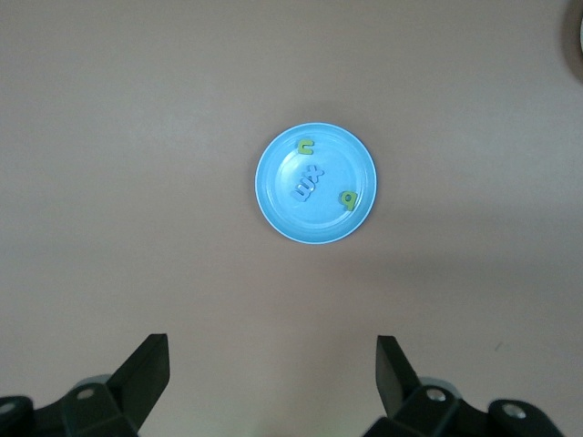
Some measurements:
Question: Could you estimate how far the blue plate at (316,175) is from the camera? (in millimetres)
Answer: 595 millimetres

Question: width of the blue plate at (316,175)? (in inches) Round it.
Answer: 8 inches

